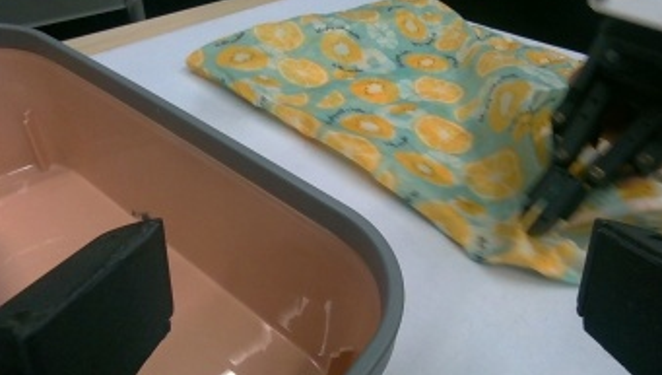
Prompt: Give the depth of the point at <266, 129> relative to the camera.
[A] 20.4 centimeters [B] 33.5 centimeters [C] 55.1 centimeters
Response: [B] 33.5 centimeters

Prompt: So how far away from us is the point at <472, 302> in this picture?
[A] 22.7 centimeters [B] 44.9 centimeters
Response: [A] 22.7 centimeters

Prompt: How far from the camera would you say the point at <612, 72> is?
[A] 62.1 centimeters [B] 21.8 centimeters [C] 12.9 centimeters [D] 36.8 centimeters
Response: [B] 21.8 centimeters

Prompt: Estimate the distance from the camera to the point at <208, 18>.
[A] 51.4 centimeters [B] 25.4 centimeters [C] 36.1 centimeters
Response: [A] 51.4 centimeters

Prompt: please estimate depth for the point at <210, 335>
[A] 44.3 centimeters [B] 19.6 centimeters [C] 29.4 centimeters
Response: [B] 19.6 centimeters

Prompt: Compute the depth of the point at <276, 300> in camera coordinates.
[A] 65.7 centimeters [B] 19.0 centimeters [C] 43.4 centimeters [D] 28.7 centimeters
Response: [B] 19.0 centimeters

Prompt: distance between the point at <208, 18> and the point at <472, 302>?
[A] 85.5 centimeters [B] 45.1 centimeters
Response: [B] 45.1 centimeters

